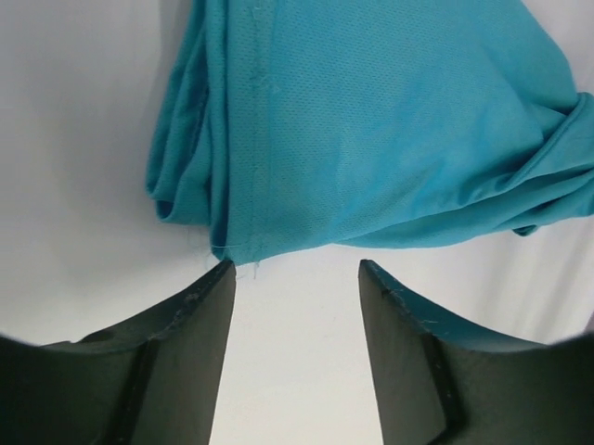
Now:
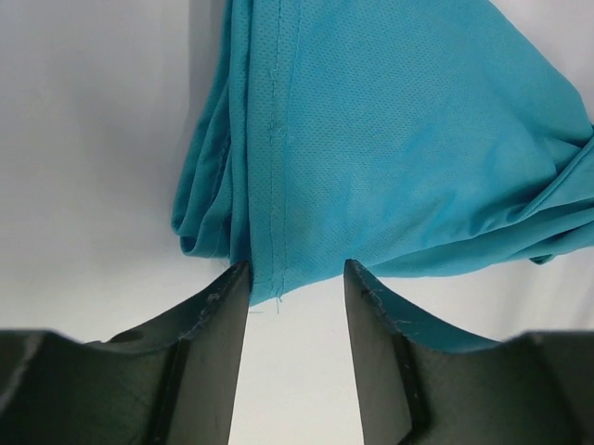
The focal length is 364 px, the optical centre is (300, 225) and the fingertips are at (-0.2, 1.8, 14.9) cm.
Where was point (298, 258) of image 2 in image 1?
[281, 223]
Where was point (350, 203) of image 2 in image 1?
[339, 167]
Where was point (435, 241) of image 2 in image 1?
[424, 211]
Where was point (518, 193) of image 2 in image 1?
[506, 161]
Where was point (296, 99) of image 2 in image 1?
[281, 46]
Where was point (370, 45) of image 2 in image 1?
out of view
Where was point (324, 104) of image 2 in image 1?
[311, 54]
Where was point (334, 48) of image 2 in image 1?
out of view
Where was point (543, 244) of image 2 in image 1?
[528, 214]
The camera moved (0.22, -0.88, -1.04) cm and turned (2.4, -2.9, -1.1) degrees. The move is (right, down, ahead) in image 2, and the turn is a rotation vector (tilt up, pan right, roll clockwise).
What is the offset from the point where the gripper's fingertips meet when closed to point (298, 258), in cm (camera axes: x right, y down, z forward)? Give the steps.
Match in image 1: (281, 223)
Lens distortion: small
Corrected for the turn = (281, 223) rotated by (-2.4, 2.9, 1.1) degrees = (299, 238)
Parallax in y = 238 - 258 = -20 px
Pixels from centre = 238 - 225 = 13 px
Depth = (focal length * move down - pixels from centre * move ahead) / parallax = (364 * (-0.88) - 13 * (-1.04)) / (-20) = (-320.32 - (-13.52)) / (-20) = -306.8 / (-20) = 15.3 cm
Right of the camera = (x - centre x) * depth / focal length = (298 - 300) * 15.3 / 364 = -0.1 cm
Down from the camera = (y - centre y) * depth / focal length = (258 - 225) * 15.3 / 364 = 1.4 cm
Offset = (right, down, depth) - fingertips = (-0.1, 1.4, 15.3) - (-0.2, 1.8, 14.9) = (0.1, -0.4, 0.4) cm
Between the fingers? maybe
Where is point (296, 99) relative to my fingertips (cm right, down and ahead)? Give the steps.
Match in image 1: (281, 46)
Lens distortion: small
Corrected for the turn = (281, 46) rotated by (-2.4, 2.9, 1.1) degrees = (303, 65)
Parallax in y = 65 - 99 = -34 px
Pixels from centre = 65 - 225 = -160 px
Depth = (focal length * move down - pixels from centre * move ahead) / parallax = (364 * (-0.88) - (-160) * (-1.04)) / (-34) = (-320.32 - 166.4) / (-34) = -486.72 / (-34) = 14.3 cm
Right of the camera = (x - centre x) * depth / focal length = (296 - 300) * 14.3 / 364 = -0.2 cm
Down from the camera = (y - centre y) * depth / focal length = (99 - 225) * 14.3 / 364 = -5.0 cm
Offset = (right, down, depth) - fingertips = (-0.2, -5.0, 14.3) - (-0.2, 1.8, 14.9) = (0.0, -6.8, -0.6) cm
Between the fingers? no
